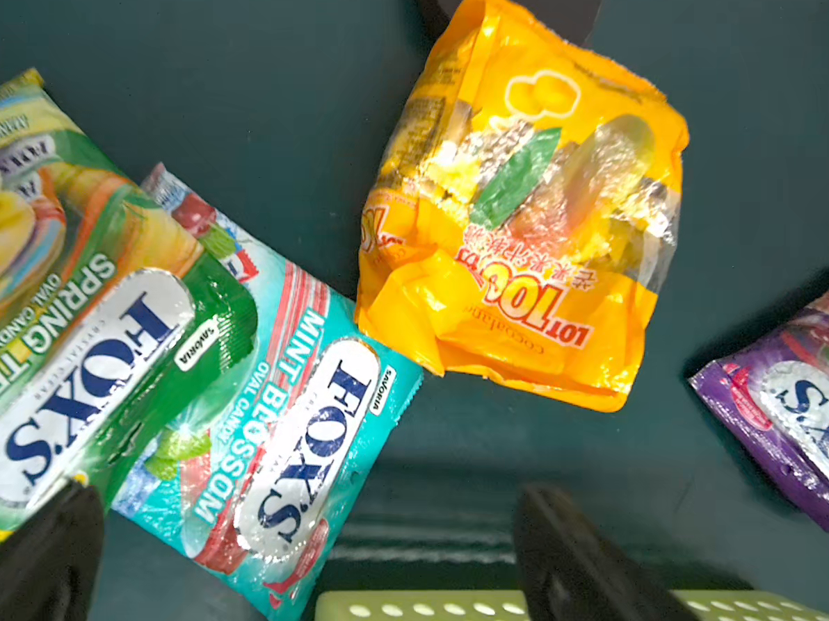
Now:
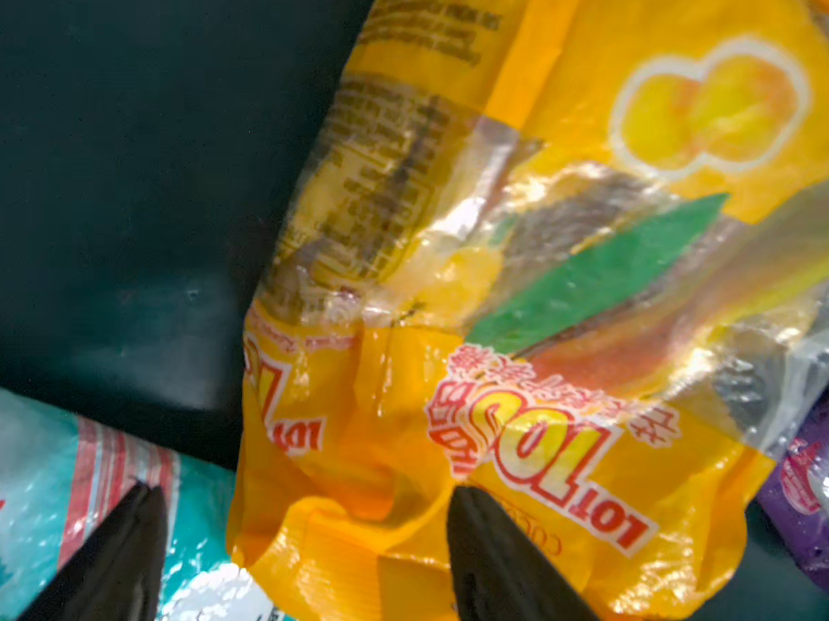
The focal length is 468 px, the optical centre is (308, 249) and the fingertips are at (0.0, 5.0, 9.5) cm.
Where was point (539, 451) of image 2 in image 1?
[524, 303]
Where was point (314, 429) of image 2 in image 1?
[399, 242]
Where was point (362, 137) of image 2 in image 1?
[416, 116]
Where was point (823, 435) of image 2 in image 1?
[751, 362]
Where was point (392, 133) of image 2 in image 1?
[427, 112]
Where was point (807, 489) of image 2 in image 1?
[755, 407]
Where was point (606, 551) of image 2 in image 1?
[569, 351]
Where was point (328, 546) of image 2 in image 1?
[409, 304]
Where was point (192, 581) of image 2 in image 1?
[338, 339]
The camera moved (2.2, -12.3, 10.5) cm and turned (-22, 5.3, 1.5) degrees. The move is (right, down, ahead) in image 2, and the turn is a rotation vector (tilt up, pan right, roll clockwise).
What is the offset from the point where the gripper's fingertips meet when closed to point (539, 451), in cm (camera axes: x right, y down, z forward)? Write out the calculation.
Same point in image 1: (524, 303)
Lens distortion: small
Without the rotation = (524, 303) rotated by (22, -5.3, -1.5) degrees = (478, 116)
Disparity in y = 116 - 451 = -335 px
Pixels from centre = 116 - 249 = -133 px
Depth = (focal length × move down - pixels from centre × move ahead) / disparity = (468 × (-12.3) - (-133) × 10.5) / (-335) = (-5756.4 - (-1396.5)) / (-335) = -4359.9 / (-335) = 13.0 cm
Right of the camera ≈ 6.4 cm
Down from the camera ≈ 5.3 cm
Offset = (right, down, depth) - fingertips = (6.4, 5.3, 13.0) - (0.0, 5.0, 9.5) = (6.4, 0.3, 3.5) cm
Between the fingers? no
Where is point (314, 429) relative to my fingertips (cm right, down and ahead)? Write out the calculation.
Same point in image 1: (399, 242)
Lens distortion: small
Without the rotation = (399, 242) rotated by (22, -5.3, -1.5) degrees = (357, 51)
Disparity in y = 51 - 429 = -378 px
Pixels from centre = 51 - 249 = -198 px
Depth = (focal length × move down - pixels from centre × move ahead) / disparity = (468 × (-12.3) - (-198) × 10.5) / (-378) = (-5756.4 - (-2079)) / (-378) = -3677.4 / (-378) = 9.7 cm
Right of the camera ≈ 0.1 cm
Down from the camera ≈ 3.5 cm
Offset = (right, down, depth) - fingertips = (0.1, 3.5, 9.7) - (0.0, 5.0, 9.5) = (0.1, -1.5, 0.2) cm
Between the fingers? maybe
